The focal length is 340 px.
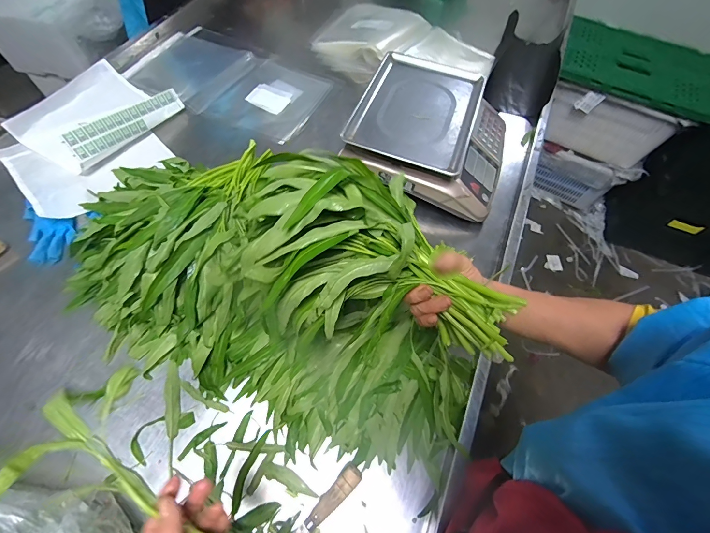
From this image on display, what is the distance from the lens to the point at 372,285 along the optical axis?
14.95 inches

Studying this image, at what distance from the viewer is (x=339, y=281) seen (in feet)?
1.126

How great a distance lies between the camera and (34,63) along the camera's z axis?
1514 mm

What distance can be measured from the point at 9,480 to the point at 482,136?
2.890 feet

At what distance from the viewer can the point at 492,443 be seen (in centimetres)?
120.6

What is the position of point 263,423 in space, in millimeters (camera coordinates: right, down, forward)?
(-141, 243, 522)

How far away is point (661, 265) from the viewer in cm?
159.9

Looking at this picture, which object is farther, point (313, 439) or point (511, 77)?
point (511, 77)

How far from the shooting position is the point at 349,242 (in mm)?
371

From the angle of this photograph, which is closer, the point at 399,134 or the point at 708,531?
the point at 708,531

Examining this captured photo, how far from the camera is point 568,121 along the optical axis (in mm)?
1478

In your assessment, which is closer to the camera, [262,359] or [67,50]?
[262,359]

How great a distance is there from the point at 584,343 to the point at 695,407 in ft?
0.655

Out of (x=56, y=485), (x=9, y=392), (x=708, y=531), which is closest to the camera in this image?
(x=708, y=531)

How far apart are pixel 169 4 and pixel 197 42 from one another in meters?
0.190

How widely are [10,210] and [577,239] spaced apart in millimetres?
2013

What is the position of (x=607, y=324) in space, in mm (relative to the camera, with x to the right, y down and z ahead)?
(283, 65, 379)

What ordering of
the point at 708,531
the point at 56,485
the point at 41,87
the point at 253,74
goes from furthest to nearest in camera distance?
the point at 41,87 > the point at 253,74 > the point at 56,485 > the point at 708,531

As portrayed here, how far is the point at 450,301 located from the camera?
0.371m

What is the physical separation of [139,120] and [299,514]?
2.721 ft

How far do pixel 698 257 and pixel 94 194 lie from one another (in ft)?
7.355

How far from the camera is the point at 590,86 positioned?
1276 mm

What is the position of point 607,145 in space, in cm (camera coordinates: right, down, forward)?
(114.3, -54.5, 152.9)
